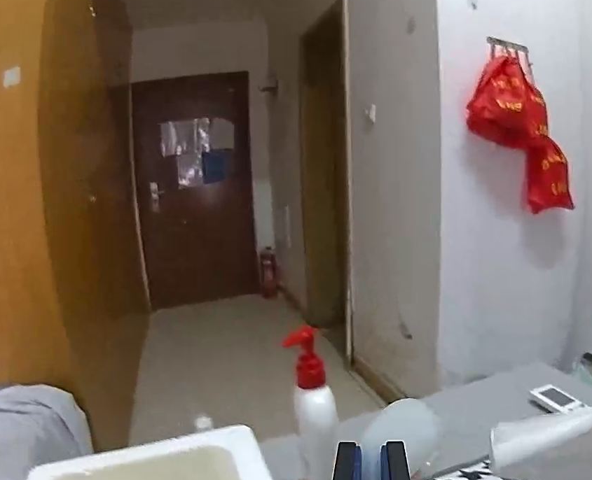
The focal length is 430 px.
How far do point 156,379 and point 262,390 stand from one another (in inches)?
27.10

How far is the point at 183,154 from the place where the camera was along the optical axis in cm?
365.4

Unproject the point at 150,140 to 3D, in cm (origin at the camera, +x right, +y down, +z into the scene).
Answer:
(-126.6, -90.4, 356.9)

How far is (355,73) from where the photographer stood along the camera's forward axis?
195.9cm

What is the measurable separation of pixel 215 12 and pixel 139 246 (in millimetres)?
2105

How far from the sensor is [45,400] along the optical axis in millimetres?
1113

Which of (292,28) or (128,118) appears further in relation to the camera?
(128,118)

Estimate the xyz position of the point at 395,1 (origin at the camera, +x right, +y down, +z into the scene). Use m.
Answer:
(0.345, -1.000, 1.541)

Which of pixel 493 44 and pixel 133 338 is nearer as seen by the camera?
pixel 493 44

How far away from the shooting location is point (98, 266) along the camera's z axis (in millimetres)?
1886

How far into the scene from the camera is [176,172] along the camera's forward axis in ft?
12.020

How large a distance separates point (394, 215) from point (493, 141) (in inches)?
20.09

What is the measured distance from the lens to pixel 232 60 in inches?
143.81

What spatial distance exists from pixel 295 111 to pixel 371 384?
6.267 feet

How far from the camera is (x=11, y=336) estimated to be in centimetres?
117.0

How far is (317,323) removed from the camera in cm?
298.0

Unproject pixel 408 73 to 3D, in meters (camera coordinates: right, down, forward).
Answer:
(0.389, -0.649, 1.515)

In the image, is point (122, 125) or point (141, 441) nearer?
point (141, 441)

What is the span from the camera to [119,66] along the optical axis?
2827 millimetres

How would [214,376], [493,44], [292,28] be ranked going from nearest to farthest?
[493,44] → [214,376] → [292,28]

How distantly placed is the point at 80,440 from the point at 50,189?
2.604 ft

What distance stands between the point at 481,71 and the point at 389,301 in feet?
3.366

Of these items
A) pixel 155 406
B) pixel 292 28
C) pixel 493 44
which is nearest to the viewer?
pixel 493 44
